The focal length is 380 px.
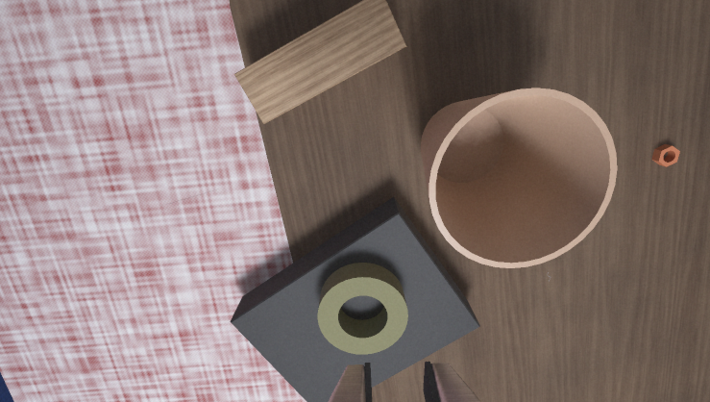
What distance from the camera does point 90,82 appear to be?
25.0cm

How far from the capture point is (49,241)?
0.941 ft

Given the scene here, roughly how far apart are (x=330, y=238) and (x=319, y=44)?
13.7 centimetres

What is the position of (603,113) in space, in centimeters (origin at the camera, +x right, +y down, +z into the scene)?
(16.9, -5.9, 25.7)

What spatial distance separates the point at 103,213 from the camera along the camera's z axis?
0.280 metres

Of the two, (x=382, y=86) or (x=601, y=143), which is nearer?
(x=601, y=143)

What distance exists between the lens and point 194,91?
9.92 inches

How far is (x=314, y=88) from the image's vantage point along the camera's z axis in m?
0.211

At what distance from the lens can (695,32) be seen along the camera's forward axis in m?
0.241

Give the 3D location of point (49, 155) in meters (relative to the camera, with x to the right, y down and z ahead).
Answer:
(-0.211, -0.032, 0.266)

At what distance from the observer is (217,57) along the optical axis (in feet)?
0.804

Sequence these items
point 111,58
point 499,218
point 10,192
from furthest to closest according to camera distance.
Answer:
point 10,192 → point 111,58 → point 499,218

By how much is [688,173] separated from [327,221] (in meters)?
0.261

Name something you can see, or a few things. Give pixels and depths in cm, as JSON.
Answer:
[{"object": "box", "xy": [300, 285], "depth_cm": 26.1}, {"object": "cup", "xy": [518, 175], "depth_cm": 23.8}, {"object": "nut", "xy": [669, 158], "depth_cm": 26.5}, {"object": "block", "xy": [322, 58], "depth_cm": 20.6}]

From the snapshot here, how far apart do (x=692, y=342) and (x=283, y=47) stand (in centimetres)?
39.3

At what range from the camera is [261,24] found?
23.9cm

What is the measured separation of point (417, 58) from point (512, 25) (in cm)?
6.2

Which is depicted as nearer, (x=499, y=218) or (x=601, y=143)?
(x=601, y=143)
